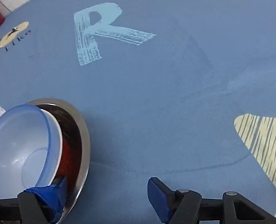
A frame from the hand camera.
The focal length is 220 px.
the steel bowl at x=84, y=140 camera range ... 6in
depth reading for the point at x=12, y=28 ... 21in
farthest of the point at x=14, y=167 and the point at x=249, y=41 ... the point at x=249, y=41
the point at x=269, y=78 z-depth ... 8in
farther from camera (the point at x=117, y=76 vs the translucent blue bowl at x=13, y=140) ... the point at x=117, y=76
the point at x=122, y=176 depth estimate ... 7in
the point at x=180, y=178 range from camera ... 7in
